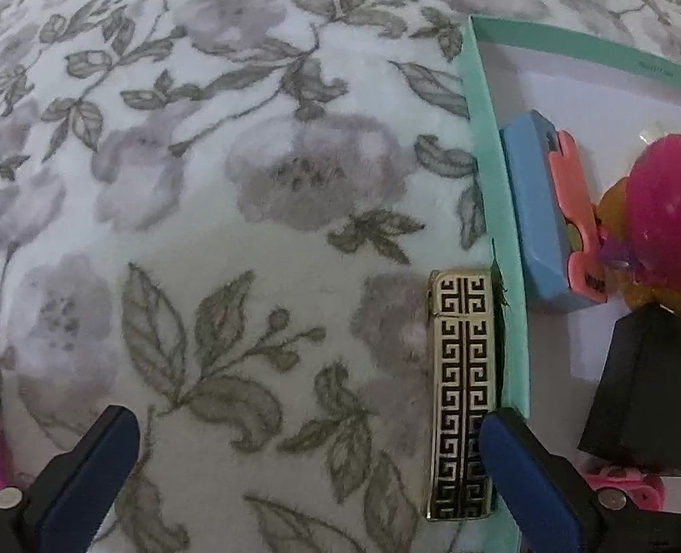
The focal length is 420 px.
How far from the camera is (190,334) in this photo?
144mm

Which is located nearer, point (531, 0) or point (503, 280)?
point (503, 280)

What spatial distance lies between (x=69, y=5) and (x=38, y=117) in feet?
0.461

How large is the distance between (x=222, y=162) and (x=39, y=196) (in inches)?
4.01

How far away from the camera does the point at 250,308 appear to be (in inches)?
5.76

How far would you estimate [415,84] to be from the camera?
178 mm

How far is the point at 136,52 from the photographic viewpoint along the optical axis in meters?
0.199

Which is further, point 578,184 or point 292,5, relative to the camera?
point 292,5

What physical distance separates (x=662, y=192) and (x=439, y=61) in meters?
0.135

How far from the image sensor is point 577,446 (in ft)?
0.401

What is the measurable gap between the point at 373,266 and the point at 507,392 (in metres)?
0.064

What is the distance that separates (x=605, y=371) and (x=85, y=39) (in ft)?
1.111

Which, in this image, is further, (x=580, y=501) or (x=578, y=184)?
(x=578, y=184)

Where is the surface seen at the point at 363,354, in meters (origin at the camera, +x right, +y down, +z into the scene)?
(0.008, 0.026, 0.140)

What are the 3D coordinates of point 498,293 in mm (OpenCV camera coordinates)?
(51, 5, 129)

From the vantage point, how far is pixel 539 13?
196 mm

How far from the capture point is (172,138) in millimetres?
174

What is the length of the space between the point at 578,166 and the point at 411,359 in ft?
0.311

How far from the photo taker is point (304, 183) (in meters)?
0.162

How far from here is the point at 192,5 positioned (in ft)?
0.690

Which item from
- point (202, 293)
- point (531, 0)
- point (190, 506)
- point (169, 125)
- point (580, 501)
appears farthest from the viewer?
point (531, 0)

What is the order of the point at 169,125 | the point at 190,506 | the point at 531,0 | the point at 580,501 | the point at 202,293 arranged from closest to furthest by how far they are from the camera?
the point at 580,501, the point at 190,506, the point at 202,293, the point at 169,125, the point at 531,0

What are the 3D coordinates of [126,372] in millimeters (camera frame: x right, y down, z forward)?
(-80, 36, 140)
